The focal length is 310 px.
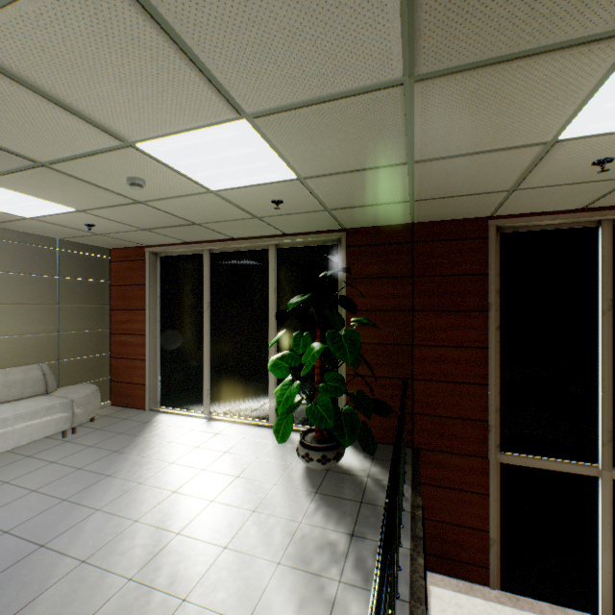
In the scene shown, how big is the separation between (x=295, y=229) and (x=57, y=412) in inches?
182

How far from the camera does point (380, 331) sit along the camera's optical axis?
466 cm

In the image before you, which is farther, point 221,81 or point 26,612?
point 26,612

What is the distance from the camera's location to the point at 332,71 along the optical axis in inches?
63.2

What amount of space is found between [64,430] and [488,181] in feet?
22.0

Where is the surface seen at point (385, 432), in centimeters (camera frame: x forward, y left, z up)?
(463, -118, -189)

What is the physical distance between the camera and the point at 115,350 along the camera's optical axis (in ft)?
21.1

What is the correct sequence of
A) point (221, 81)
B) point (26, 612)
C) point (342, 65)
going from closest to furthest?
point (342, 65) < point (221, 81) < point (26, 612)

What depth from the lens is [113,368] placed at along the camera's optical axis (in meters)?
6.44

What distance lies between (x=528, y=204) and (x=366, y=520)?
12.9 ft

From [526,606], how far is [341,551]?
3321 mm

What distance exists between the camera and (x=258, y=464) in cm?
403

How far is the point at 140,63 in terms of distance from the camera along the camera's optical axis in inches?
61.3

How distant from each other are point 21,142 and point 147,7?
1796mm

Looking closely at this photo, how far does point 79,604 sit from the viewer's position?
2.13m

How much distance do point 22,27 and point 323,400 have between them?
134 inches

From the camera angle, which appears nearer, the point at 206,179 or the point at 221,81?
the point at 221,81

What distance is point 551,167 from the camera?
271cm

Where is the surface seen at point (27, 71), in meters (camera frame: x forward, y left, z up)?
(1.61, 1.46, 1.23)

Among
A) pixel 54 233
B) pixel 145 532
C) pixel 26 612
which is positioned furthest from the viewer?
pixel 54 233

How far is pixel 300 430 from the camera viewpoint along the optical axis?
16.7 feet

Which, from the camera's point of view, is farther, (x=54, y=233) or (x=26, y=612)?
(x=54, y=233)

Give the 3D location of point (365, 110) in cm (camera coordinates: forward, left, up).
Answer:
(192, -36, 123)
